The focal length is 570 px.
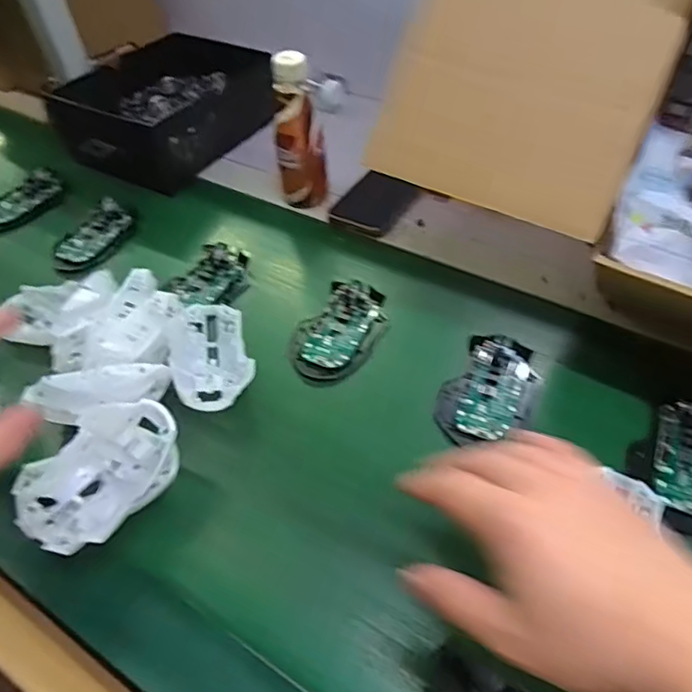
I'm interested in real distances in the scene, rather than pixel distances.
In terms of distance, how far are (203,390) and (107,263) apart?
24.2 centimetres

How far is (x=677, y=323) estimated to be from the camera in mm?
547

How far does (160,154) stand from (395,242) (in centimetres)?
30.9

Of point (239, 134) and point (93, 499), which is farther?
point (239, 134)

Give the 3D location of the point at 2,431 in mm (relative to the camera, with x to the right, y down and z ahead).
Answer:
(-194, 48, 320)

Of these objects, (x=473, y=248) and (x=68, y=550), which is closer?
(x=68, y=550)

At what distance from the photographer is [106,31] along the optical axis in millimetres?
836

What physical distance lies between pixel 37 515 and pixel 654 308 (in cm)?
55.3

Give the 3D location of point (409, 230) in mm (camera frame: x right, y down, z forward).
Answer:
(71, -128, 631)

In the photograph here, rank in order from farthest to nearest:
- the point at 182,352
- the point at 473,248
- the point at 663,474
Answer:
the point at 473,248, the point at 182,352, the point at 663,474

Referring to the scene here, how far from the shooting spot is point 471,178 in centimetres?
45.9

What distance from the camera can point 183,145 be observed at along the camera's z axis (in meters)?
0.678

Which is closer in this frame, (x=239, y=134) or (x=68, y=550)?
(x=68, y=550)

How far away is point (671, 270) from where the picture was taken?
17.36 inches

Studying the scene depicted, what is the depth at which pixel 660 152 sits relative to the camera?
431 millimetres

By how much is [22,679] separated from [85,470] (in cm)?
13.2

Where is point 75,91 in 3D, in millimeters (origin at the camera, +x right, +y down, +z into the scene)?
(-362, -340, 760)

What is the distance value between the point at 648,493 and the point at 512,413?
4.36 inches

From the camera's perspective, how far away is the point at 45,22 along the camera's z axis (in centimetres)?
69.1

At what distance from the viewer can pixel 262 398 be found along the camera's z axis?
72.3 centimetres

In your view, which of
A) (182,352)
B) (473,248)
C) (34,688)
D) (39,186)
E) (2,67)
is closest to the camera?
(34,688)

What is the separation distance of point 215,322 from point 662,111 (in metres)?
0.408

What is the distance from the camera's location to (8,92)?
913 millimetres
